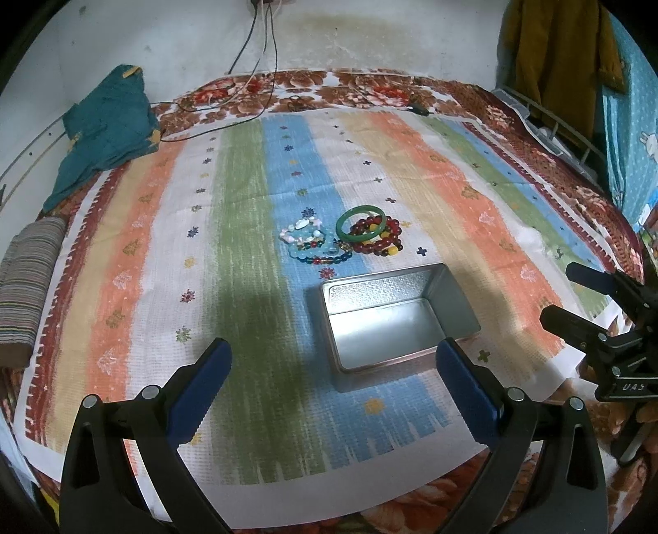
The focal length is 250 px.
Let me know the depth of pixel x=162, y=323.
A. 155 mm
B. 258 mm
B. 258 mm

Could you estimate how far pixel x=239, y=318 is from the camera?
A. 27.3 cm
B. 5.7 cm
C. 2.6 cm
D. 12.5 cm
A. 27.3 cm

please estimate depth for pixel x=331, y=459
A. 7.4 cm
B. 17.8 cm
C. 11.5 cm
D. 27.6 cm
B. 17.8 cm

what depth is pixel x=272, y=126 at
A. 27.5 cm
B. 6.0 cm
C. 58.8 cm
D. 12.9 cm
C. 58.8 cm

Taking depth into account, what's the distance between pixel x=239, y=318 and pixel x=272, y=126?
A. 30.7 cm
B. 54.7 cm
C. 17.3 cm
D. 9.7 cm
B. 54.7 cm

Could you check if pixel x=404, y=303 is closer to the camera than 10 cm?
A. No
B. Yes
A. No

